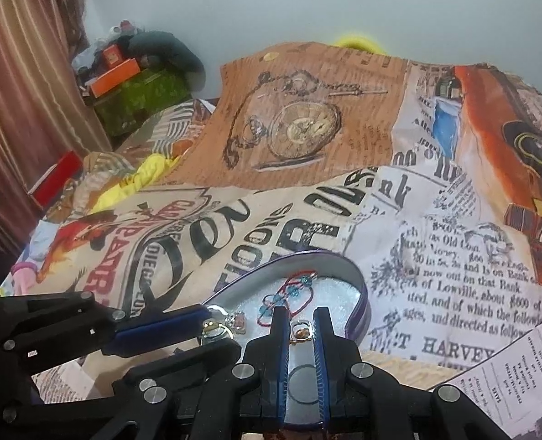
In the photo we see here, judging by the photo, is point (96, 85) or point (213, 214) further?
point (96, 85)

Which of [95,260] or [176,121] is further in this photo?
[176,121]

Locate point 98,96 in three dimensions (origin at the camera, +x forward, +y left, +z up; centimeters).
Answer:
(118.0, 91.4, 66.7)

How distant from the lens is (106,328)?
0.361 feet

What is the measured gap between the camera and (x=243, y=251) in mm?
207

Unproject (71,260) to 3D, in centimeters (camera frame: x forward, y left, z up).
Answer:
(27.6, 24.2, -4.1)

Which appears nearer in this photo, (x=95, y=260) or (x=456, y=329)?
(x=456, y=329)

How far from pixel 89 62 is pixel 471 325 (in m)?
1.983

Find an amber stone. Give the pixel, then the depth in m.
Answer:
[300,331], 0.141 m

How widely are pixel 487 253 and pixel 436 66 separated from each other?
58.7 centimetres

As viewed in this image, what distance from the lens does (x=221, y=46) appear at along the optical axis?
4.318 ft

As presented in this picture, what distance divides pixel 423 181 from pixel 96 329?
309 millimetres

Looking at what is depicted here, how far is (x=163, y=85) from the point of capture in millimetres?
1393

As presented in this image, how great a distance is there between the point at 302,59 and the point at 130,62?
1127mm

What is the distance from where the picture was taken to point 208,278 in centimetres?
20.2

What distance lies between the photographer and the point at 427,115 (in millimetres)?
373

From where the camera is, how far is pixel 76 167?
0.967 meters

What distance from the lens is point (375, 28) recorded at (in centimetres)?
95.1
